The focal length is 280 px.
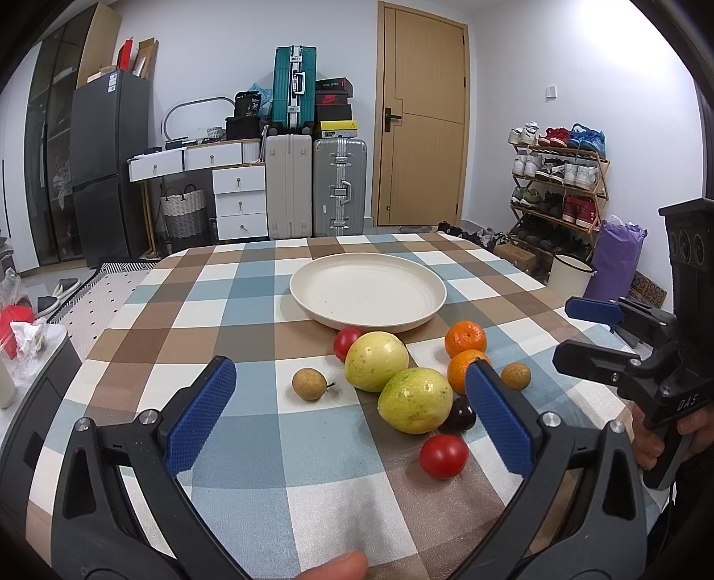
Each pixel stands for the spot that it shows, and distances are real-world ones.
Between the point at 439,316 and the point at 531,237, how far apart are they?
187.7cm

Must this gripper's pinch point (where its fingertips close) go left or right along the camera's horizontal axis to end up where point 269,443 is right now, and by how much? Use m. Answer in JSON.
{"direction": "left", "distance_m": 0.065}

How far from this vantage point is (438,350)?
31.1 cm

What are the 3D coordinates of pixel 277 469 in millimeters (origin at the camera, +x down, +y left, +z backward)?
(145, 55, -169)

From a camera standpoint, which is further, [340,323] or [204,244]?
[204,244]

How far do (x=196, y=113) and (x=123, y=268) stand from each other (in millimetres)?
1464

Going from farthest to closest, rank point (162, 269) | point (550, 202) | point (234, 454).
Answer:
point (550, 202)
point (162, 269)
point (234, 454)

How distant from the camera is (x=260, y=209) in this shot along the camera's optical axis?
2028mm

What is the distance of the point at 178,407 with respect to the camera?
0.214 ft

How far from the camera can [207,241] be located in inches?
82.86

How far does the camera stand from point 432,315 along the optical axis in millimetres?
328

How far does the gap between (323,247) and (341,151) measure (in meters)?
1.700

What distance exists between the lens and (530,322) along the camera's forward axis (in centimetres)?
36.0

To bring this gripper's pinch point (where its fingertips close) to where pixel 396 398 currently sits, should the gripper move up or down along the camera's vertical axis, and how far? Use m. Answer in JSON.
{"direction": "down", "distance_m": 0.054}

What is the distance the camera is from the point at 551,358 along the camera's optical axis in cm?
28.1

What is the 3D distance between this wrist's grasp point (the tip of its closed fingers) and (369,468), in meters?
0.119

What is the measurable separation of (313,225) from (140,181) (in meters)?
1.559

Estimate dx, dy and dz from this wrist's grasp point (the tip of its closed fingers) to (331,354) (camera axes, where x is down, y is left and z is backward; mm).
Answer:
(49, 20, -171)

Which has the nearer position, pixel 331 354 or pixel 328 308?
pixel 331 354

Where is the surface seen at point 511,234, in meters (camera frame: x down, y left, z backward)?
(-0.379, -1.353, -1.984)

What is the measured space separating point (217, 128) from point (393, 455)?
91.65 inches

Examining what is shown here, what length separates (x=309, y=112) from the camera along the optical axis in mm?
1854

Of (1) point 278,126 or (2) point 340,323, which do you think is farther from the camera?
(1) point 278,126

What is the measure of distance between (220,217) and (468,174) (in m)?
2.770

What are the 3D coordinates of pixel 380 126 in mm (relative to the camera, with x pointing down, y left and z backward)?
(-1570, -322, -2482)

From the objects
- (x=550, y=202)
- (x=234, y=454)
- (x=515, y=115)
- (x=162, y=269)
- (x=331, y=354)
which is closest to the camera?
(x=234, y=454)

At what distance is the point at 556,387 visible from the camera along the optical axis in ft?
0.766
